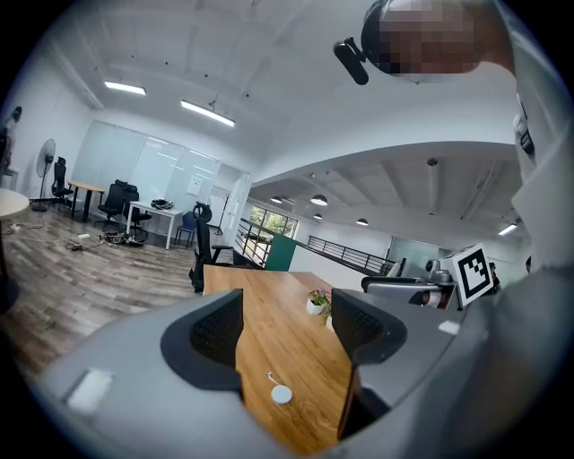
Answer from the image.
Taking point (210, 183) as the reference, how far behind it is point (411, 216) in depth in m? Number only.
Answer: 1.64
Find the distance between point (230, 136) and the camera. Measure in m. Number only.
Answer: 3.23
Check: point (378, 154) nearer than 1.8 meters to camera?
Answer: Yes.
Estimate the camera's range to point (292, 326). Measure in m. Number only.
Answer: 0.50
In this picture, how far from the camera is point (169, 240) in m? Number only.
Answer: 2.17
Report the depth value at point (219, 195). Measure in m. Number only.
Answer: 5.55
